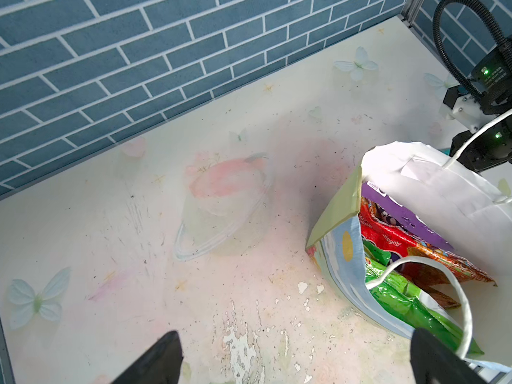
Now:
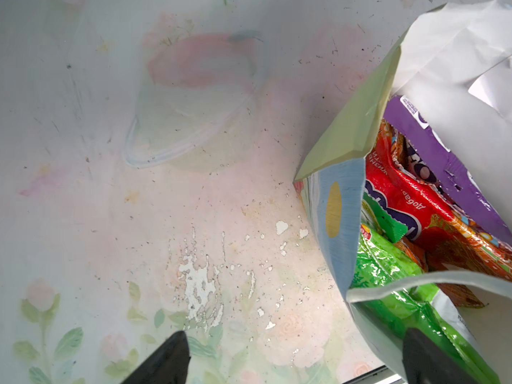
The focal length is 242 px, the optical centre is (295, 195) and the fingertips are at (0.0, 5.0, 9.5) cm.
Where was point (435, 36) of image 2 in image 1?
[376, 156]
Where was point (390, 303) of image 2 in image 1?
[393, 304]
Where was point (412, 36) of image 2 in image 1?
[363, 160]
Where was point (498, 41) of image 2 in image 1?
[404, 153]
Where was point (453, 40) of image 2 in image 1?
[385, 156]
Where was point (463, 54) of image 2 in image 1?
[392, 160]
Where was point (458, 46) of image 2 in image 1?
[388, 157]
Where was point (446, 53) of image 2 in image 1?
[382, 160]
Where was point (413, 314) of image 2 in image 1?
[410, 308]
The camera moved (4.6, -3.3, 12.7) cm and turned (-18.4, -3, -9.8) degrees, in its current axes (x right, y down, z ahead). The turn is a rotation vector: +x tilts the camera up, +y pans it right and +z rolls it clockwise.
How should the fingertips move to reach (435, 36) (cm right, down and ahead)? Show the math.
Same point in image 1: (376, 156)
Lens distortion: small
Without the rotation = (376, 156) rotated by (18.4, 3, 9.8) degrees = (413, 86)
Shift in y = 86 - 36 = 50 px
Pixels from centre = 86 - 195 = -109 px
Depth = (focal length · move down - pixels from centre · move ahead) / shift = (242 · (-3.3) - (-109) · 12.7) / 50 = (-798.6 - (-1384.3)) / 50 = 585.7 / 50 = 11.7 cm
Right of the camera ≈ 6.8 cm
Down from the camera ≈ -7.3 cm
Offset = (right, down, depth) - fingertips = (6.8, -7.3, 11.7) - (0.0, 5.0, 9.5) = (6.8, -12.3, 2.2) cm
Would closing now pinch that exact spot? no
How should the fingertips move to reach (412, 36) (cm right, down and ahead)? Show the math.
Same point in image 1: (363, 160)
Lens distortion: small
Without the rotation = (363, 160) rotated by (18.4, 3, 9.8) degrees = (397, 88)
Shift in y = 88 - 36 = 52 px
Pixels from centre = 88 - 195 = -107 px
Depth = (focal length · move down - pixels from centre · move ahead) / shift = (242 · (-3.3) - (-107) · 12.7) / 52 = (-798.6 - (-1358.9)) / 52 = 560.3 / 52 = 10.8 cm
Right of the camera ≈ 5.2 cm
Down from the camera ≈ -6.7 cm
Offset = (right, down, depth) - fingertips = (5.2, -6.7, 10.8) - (0.0, 5.0, 9.5) = (5.2, -11.7, 1.3) cm
Would closing now pinch that exact spot? no
